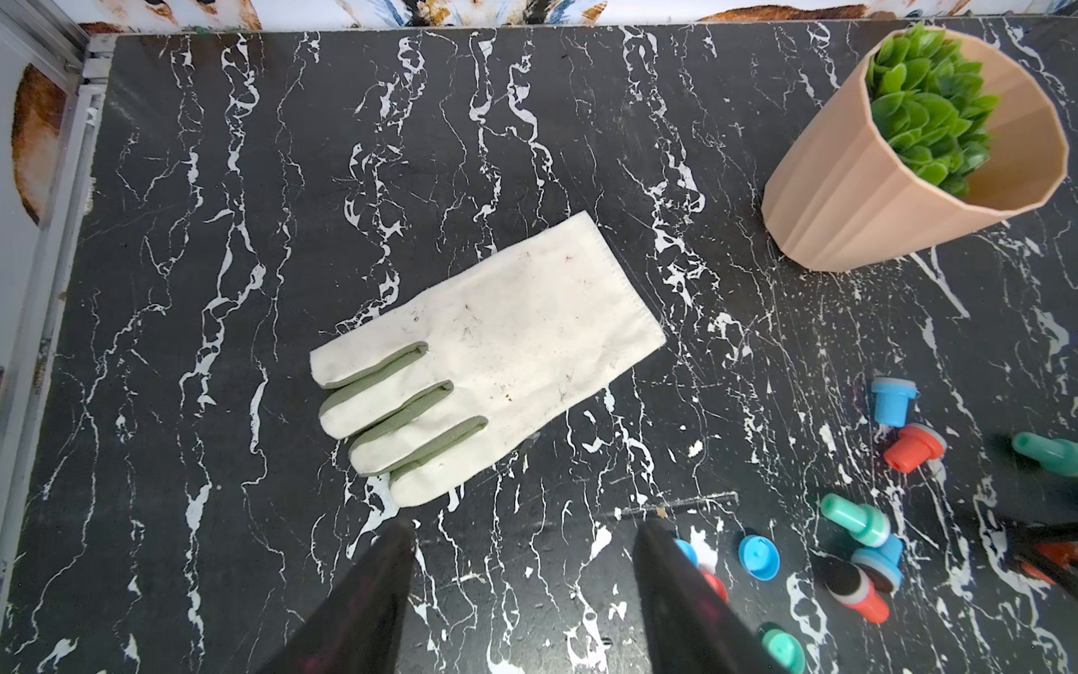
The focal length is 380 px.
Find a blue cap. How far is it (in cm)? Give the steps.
Position in the image: (757, 558)
Endpoints: (739, 544), (779, 569)
Span in pixels = √((779 − 739)² + (569 − 544)²) = 47 px
True span ≈ 3.2 cm
Distance from the camera = focal length × true span ÷ span in pixels = 380 × 3.2 ÷ 47 = 25.9 cm
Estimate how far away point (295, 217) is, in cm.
32.0
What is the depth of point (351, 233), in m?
0.319
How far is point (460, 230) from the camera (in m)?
0.328
